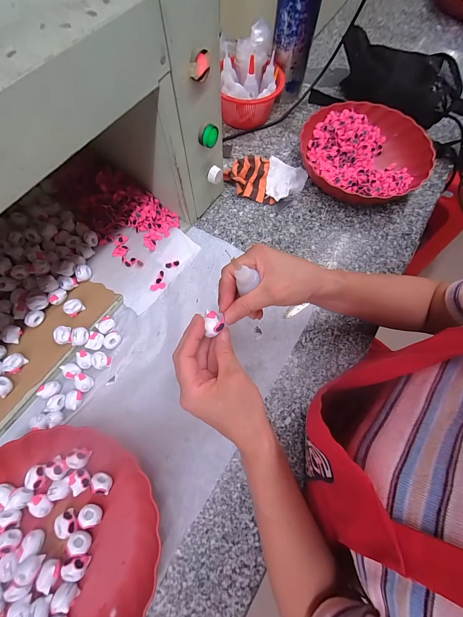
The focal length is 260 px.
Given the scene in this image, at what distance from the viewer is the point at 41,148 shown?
20.5 centimetres

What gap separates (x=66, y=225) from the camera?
1.436ft

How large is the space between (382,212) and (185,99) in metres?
0.399

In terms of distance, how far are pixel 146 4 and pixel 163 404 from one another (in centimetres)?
41.3

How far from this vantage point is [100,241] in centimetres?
44.5

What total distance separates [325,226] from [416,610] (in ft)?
1.564

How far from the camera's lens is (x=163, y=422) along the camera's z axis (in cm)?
35.7

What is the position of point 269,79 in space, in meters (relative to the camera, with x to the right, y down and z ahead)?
(0.078, -0.474, 0.542)

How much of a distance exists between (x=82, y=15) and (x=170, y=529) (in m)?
0.510

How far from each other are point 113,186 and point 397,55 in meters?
0.650

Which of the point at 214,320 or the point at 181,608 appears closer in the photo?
the point at 214,320

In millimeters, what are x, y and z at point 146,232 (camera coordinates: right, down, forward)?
(-148, -132, 452)

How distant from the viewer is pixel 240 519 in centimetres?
32.6

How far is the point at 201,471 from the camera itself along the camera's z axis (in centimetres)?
34.2

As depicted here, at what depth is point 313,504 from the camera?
29.6 cm

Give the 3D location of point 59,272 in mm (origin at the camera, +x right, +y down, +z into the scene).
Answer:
(-258, -55, 394)

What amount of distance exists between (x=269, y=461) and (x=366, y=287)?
215mm

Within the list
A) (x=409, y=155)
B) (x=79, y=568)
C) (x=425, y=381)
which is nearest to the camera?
(x=425, y=381)

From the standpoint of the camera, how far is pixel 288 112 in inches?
23.39

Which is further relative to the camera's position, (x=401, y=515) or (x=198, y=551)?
(x=198, y=551)

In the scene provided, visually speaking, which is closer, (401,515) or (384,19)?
(401,515)

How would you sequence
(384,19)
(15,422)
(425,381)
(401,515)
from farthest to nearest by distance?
(384,19), (15,422), (425,381), (401,515)

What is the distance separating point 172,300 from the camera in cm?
42.4
